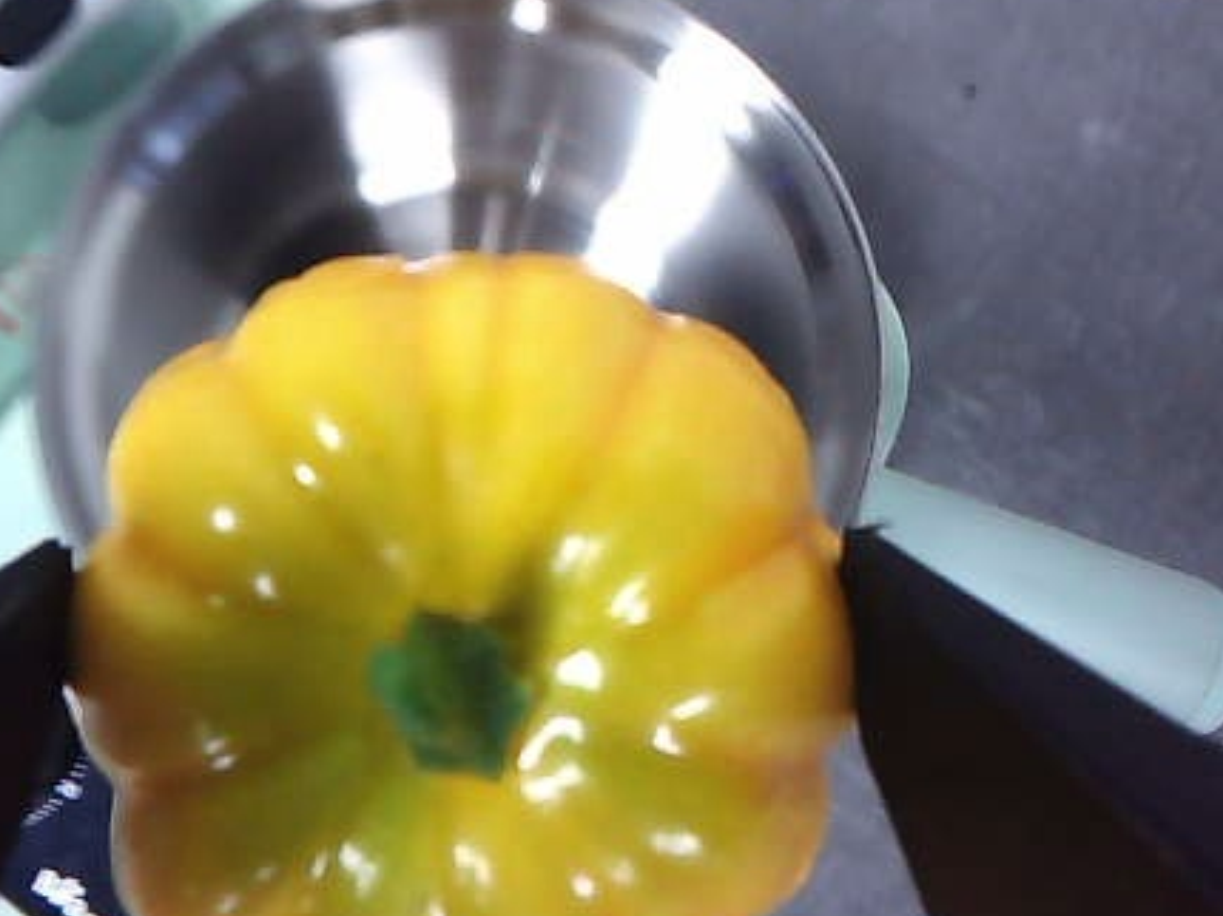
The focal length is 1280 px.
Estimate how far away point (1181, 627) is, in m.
0.24
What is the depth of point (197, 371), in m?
0.12
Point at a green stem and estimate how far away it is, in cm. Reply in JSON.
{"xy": [445, 681], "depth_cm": 9.8}
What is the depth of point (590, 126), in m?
0.27
